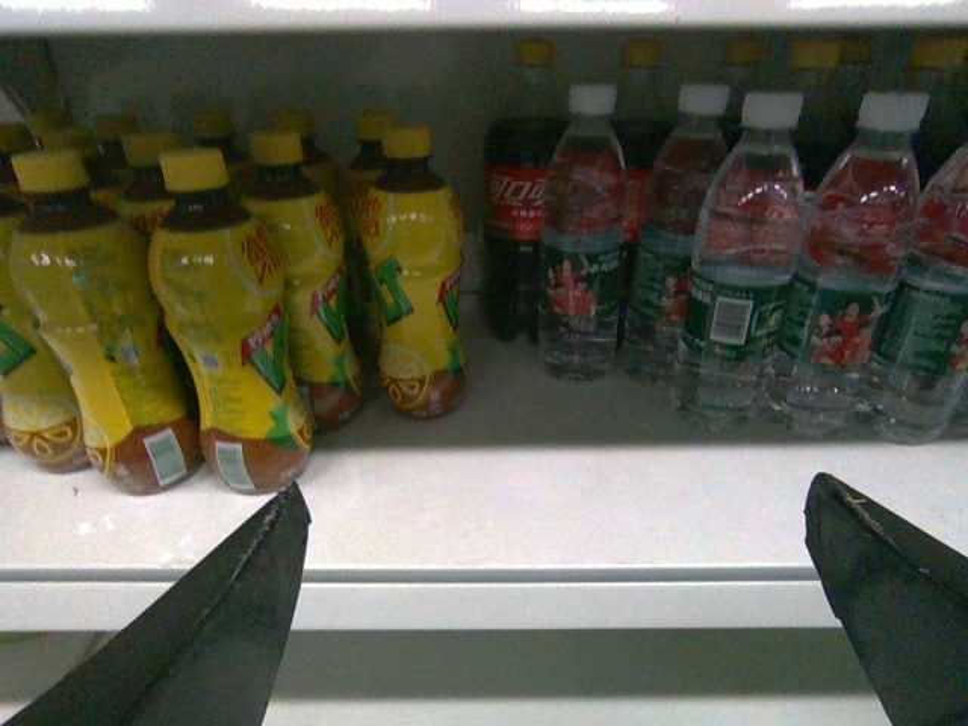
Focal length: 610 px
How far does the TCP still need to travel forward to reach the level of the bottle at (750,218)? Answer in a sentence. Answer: Measured along the approach axis, the fingertips are short of the bottle at (750,218) by 11.7 inches.
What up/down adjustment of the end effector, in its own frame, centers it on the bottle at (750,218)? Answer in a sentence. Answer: For the arm to point straight at the bottle at (750,218), its up/down shift in the gripper's frame is 1.4 inches down.
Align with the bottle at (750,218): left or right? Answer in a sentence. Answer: The side of the gripper that the bottle at (750,218) is on is the right.
